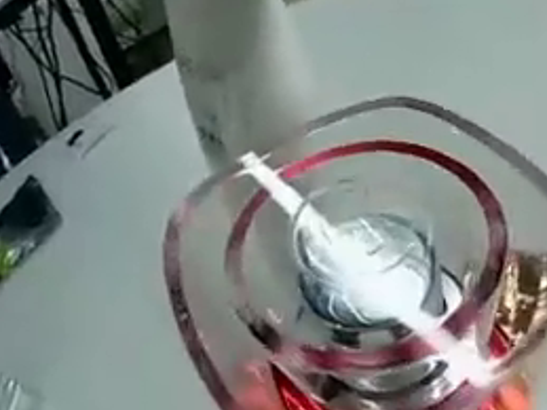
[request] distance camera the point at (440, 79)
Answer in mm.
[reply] About 344 mm from the camera.
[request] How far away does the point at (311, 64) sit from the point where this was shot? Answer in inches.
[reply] It's 16 in away.
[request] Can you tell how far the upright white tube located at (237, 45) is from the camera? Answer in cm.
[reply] That's 6 cm.
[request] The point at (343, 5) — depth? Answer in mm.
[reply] Looks like 514 mm.
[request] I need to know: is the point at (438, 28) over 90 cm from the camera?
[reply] Nope.
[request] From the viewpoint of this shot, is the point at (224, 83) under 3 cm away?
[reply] Nope.
